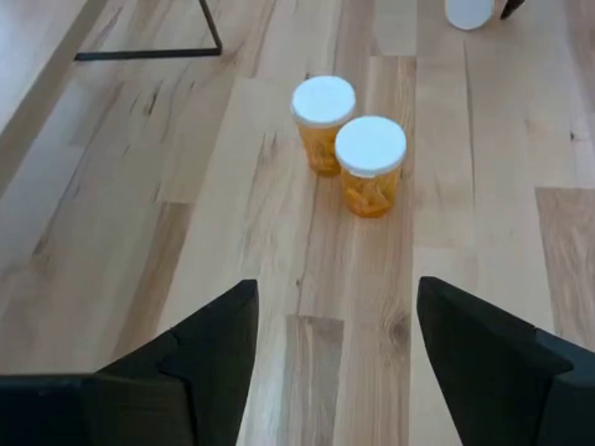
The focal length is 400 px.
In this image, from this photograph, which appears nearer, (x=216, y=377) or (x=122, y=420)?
(x=122, y=420)

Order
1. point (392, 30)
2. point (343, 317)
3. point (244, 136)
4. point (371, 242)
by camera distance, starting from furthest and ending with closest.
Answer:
point (392, 30), point (244, 136), point (371, 242), point (343, 317)

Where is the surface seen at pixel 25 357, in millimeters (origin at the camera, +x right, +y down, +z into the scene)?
(-199, 98, 291)

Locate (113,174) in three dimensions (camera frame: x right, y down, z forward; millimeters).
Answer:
(-168, -44, 366)

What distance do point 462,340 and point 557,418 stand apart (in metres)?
0.026

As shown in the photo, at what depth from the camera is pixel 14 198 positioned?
0.369 metres

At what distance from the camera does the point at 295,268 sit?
0.295 meters

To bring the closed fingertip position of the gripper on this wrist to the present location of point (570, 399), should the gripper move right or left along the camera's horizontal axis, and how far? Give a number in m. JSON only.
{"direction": "right", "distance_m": 0.026}

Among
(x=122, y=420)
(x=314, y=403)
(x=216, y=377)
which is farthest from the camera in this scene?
(x=314, y=403)

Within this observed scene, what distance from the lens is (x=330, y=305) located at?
27.7 cm

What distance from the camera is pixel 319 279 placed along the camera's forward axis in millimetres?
288

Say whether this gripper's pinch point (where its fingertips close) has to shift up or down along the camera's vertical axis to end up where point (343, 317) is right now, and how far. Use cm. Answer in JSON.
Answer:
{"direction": "down", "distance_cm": 4.4}

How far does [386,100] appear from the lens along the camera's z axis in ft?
1.189

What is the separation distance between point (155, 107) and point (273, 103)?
0.397 ft

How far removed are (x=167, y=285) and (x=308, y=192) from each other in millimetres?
130

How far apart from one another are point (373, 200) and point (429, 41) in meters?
0.208

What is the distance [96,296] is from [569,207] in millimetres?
359

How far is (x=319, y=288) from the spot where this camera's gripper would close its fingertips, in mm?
177

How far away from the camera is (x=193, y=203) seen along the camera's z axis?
336 millimetres

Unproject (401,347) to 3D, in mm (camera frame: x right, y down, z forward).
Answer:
(67, 80, 256)

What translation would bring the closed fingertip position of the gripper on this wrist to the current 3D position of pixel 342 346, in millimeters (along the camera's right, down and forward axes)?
(19, 60, 153)

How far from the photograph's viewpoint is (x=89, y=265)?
0.321 m

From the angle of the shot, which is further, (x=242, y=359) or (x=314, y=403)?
(x=314, y=403)

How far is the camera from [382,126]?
263mm

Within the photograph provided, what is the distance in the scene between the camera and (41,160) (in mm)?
389

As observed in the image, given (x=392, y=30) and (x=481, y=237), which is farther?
(x=392, y=30)

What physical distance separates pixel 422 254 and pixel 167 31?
0.384 metres
